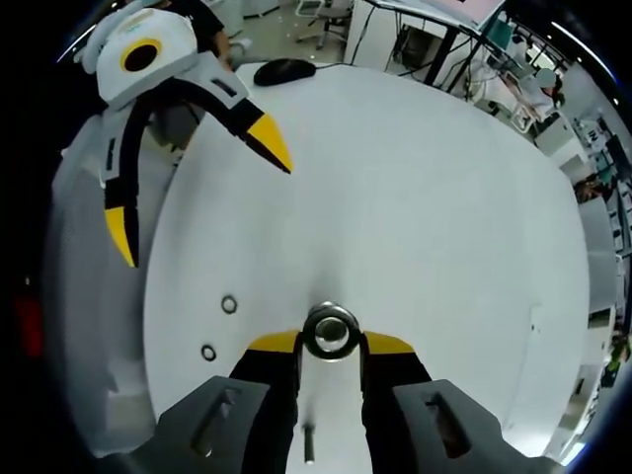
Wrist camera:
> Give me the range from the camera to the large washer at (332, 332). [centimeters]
12.7
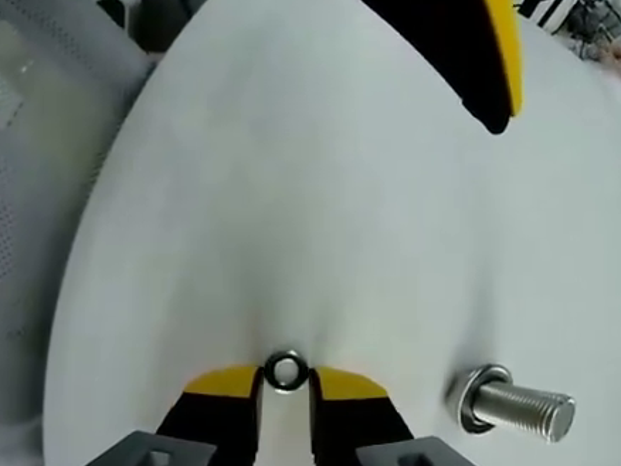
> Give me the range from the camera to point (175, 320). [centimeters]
12.1
